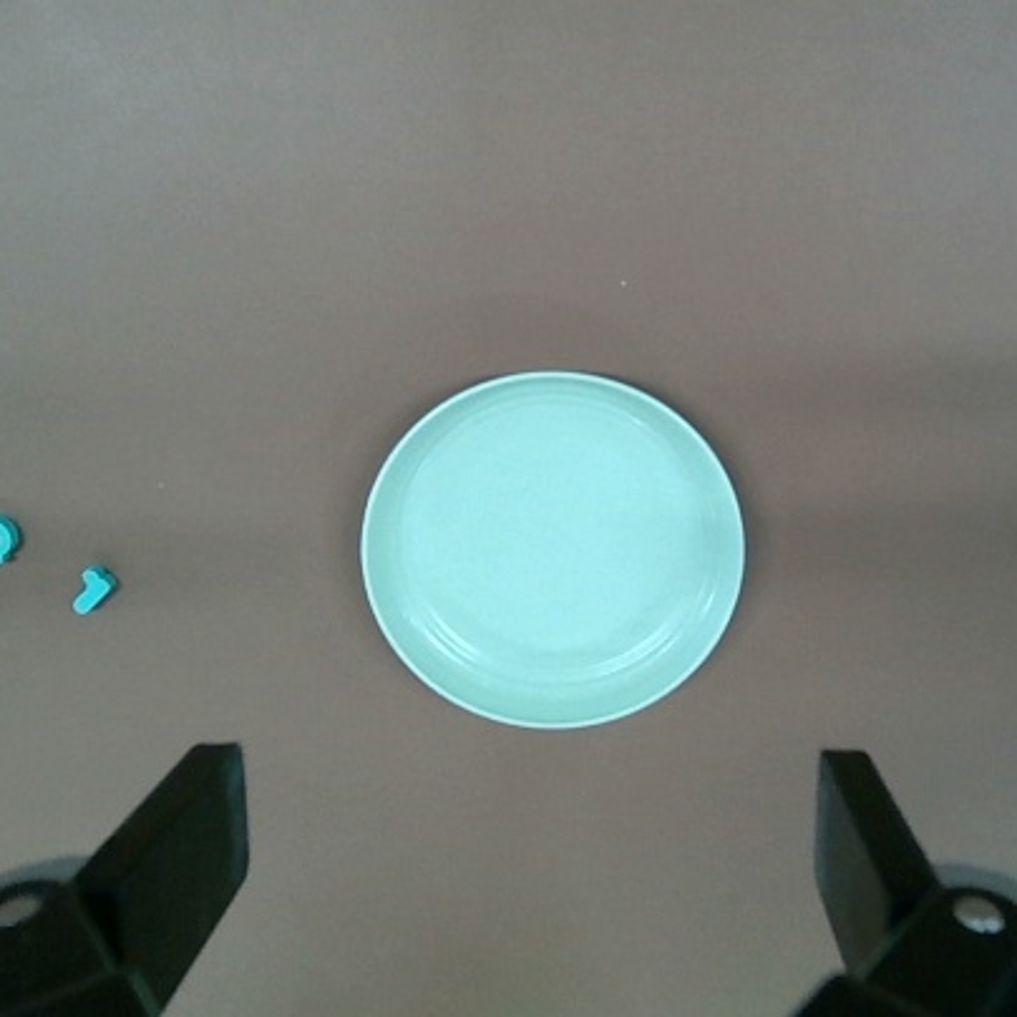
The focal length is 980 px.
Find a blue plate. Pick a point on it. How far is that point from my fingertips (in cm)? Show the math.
Where the fingertips would meet: at (541, 771), depth ≈ 16.4 cm
Blue plate: at (552, 524), depth ≈ 52.3 cm
Forward = object depth - fingertip depth = 52.3 - 16.4 = 35.9 cm
Right of the fingertips ≈ -1.7 cm
Down from the fingertips ≈ -0.2 cm
Total distance = sqrt(forward^2 + right^2 + down^2) = sqrt(35.9^2 + (-1.7)^2 + (-0.2)^2) = 35.9 cm
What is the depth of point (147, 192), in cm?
48.2
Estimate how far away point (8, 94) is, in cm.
47.0
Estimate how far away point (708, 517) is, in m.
0.514
